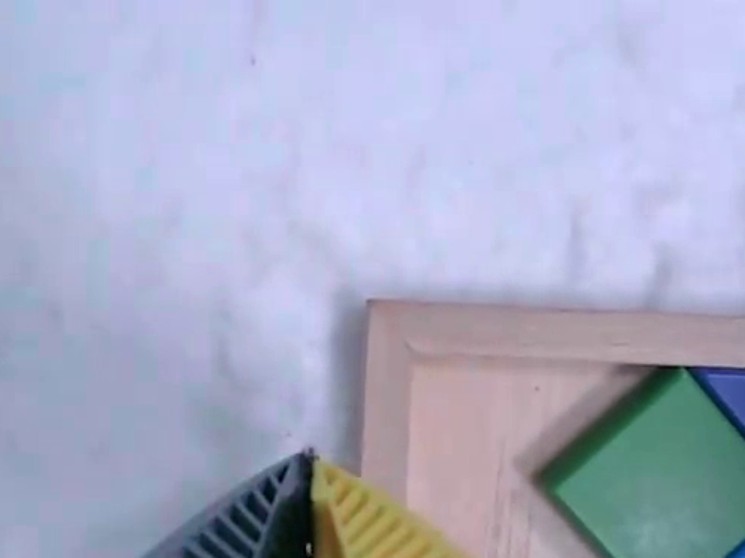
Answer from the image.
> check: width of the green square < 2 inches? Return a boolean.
true
